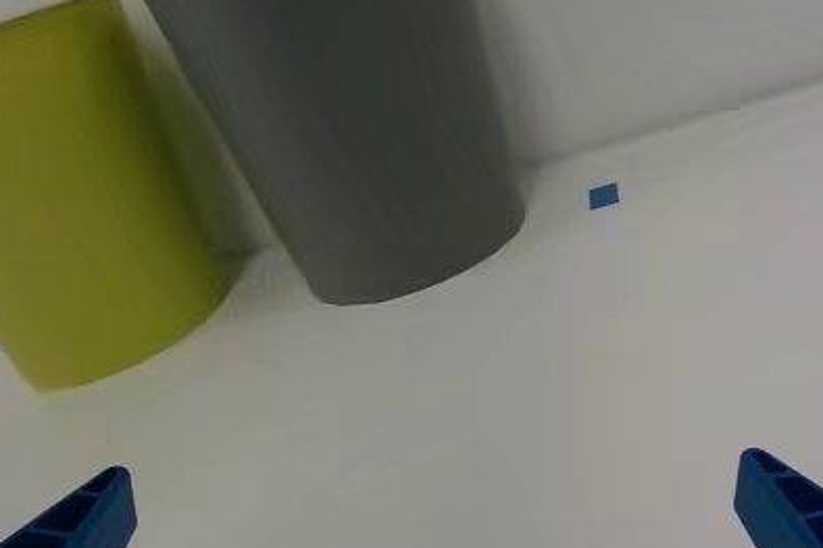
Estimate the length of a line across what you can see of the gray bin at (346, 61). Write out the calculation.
Actual span ≈ 15.9 cm
Edge pixels: (230, 144), (479, 42)
Apparent span = sqrt((479 - 230)^2 + (144 - 42)^2) = 269 px
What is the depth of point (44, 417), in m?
0.521
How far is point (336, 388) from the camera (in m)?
0.418
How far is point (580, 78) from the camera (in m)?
0.610
